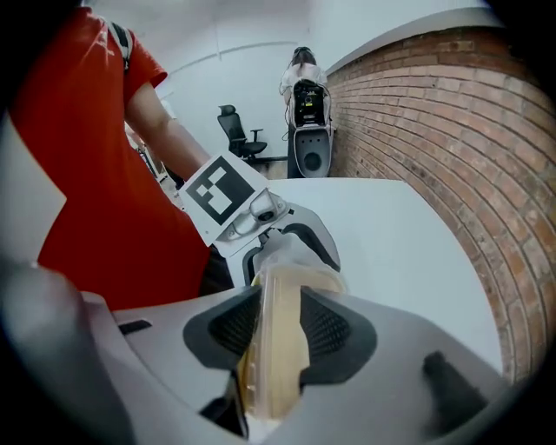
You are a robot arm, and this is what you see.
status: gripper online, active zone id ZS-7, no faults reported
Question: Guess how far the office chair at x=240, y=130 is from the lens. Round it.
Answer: 211 centimeters

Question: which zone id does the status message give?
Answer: ZS-7

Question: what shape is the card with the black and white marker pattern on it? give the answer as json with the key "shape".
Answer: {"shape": "square"}

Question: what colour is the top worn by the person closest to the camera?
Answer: orange-red

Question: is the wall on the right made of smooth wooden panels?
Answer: no, the wall on the right is made of bricks.

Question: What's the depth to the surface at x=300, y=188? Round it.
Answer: 40 centimeters

